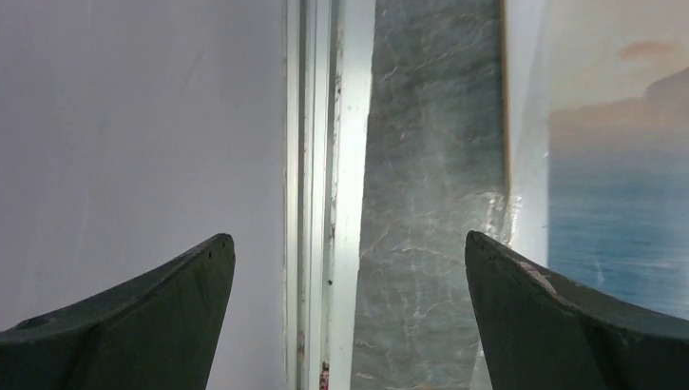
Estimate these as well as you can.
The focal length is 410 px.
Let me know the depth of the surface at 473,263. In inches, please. Approximately 5.4 in
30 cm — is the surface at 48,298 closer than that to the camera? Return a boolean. True
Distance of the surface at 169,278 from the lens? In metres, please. Approximately 0.100 m
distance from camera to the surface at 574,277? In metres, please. Approximately 0.200 m
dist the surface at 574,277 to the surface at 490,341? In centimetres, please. Approximately 10.6 cm
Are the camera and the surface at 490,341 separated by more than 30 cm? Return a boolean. False
